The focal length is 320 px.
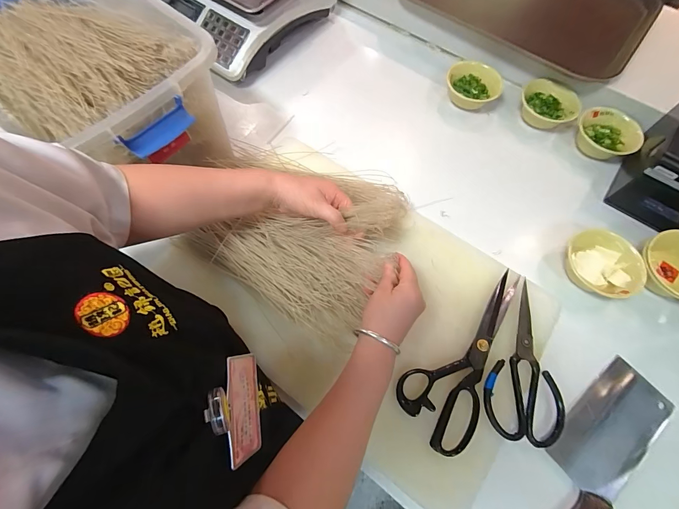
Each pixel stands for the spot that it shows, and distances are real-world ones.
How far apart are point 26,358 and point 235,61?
0.64 meters

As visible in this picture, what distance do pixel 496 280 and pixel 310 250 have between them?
0.949 feet

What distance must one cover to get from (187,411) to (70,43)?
0.50 metres

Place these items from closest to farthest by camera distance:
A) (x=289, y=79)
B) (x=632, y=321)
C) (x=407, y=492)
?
1. (x=407, y=492)
2. (x=632, y=321)
3. (x=289, y=79)

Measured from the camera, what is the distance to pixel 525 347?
447mm

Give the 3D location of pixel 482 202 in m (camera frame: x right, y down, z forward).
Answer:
(0.258, -0.093, 0.572)

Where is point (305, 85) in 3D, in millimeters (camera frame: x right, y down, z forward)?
(-73, -358, 672)

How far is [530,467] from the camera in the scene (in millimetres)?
408

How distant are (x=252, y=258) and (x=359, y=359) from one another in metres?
0.22

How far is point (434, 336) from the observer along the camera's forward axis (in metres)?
0.46

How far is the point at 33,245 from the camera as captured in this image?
0.21 meters

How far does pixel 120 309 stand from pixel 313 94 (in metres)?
0.59

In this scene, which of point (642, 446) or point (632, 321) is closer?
point (642, 446)

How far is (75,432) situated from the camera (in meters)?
0.17

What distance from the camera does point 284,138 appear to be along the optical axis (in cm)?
60.6

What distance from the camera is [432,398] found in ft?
1.38

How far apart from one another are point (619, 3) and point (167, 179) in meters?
0.99

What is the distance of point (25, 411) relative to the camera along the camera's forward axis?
0.530 ft

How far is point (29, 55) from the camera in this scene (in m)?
0.41

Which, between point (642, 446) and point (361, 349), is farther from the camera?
point (642, 446)

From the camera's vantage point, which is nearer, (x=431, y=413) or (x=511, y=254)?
(x=431, y=413)

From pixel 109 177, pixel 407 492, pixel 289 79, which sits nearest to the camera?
pixel 109 177

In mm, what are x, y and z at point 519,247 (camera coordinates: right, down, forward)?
(307, -13, 542)
